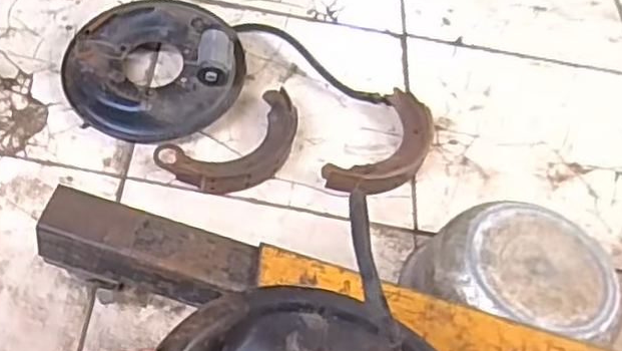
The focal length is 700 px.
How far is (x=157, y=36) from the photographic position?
3.492 feet

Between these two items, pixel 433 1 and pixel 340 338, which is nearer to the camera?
pixel 340 338

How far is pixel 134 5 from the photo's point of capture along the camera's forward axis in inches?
42.25

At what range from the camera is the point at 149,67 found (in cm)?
106.5

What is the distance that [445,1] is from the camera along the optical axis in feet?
4.342

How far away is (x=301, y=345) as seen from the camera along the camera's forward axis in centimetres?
51.7

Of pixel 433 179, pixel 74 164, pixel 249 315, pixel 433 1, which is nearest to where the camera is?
pixel 249 315

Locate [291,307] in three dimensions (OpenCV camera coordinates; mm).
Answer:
(-17, 99, 538)

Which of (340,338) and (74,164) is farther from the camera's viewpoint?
(74,164)

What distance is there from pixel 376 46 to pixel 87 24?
480mm

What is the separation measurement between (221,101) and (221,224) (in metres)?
0.204

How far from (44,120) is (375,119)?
1.630 feet

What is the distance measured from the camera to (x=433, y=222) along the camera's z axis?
1.019 meters

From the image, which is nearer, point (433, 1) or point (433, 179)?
point (433, 179)

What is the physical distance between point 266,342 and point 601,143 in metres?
0.834

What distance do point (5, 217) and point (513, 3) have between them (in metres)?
0.964

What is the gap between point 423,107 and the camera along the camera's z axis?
1.108 m

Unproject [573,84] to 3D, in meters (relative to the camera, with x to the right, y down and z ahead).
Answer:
(0.412, -0.148, 1.264)

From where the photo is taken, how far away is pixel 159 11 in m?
1.066

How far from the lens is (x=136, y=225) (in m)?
0.710

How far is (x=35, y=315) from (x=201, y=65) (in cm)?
42.2

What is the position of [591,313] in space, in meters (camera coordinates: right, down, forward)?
(0.291, 0.148, 0.838)

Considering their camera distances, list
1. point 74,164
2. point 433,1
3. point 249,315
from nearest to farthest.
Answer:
point 249,315, point 74,164, point 433,1
